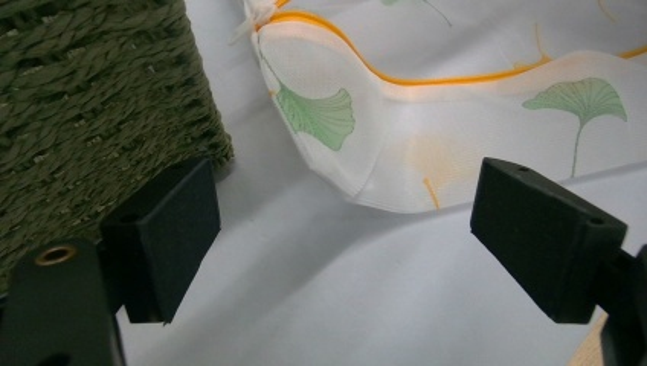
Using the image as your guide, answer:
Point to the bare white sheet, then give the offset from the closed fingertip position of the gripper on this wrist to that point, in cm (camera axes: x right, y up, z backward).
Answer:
(305, 267), offset (-1.8, -3.5, -3.3)

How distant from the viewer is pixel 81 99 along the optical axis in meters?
0.093

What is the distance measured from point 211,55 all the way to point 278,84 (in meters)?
0.050

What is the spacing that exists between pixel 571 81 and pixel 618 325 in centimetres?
20.2

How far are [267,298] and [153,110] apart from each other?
0.276 feet

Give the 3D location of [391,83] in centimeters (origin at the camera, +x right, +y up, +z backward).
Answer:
(4.0, 5.9, -19.3)

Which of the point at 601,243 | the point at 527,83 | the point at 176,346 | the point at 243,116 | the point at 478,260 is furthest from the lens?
the point at 527,83

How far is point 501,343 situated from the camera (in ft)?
0.452

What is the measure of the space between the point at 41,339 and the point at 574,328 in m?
0.184

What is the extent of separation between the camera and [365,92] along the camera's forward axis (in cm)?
18.6

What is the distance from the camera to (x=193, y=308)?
0.133 m

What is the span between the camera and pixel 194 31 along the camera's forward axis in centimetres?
20.1

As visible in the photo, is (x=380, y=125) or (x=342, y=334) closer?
(x=342, y=334)

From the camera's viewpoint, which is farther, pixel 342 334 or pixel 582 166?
pixel 582 166

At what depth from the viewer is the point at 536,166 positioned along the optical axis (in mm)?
179

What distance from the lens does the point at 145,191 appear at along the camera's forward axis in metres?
0.081

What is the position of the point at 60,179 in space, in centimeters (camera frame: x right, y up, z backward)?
(-8.5, 0.1, -10.7)

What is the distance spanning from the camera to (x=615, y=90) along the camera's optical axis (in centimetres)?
21.2
